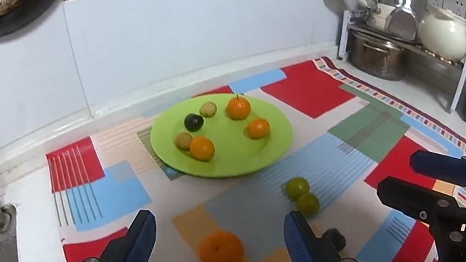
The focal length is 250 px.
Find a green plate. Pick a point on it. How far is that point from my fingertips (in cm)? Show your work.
Where the fingertips would meet: pixel (219, 216), depth ≈ 13.1 cm
Green plate: pixel (264, 159), depth ≈ 34.0 cm
Forward = object depth - fingertip depth = 34.0 - 13.1 = 20.9 cm
Right of the fingertips ≈ 6.1 cm
Down from the fingertips ≈ -2.2 cm
Distance = √(forward² + right² + down²) = √(20.9² + 6.1² + (-2.2)²) = 21.9 cm
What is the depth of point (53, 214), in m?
0.287
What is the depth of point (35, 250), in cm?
24.0
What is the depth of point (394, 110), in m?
0.469
